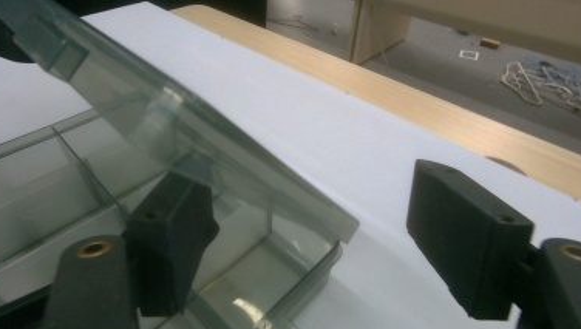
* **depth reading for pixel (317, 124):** 300 millimetres
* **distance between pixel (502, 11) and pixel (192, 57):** 1338 millimetres
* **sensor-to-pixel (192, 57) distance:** 387 millimetres
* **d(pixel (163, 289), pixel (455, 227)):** 69 millimetres
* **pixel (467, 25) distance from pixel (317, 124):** 1373 millimetres
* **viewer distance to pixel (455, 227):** 83 millimetres
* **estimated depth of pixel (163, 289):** 67 millimetres
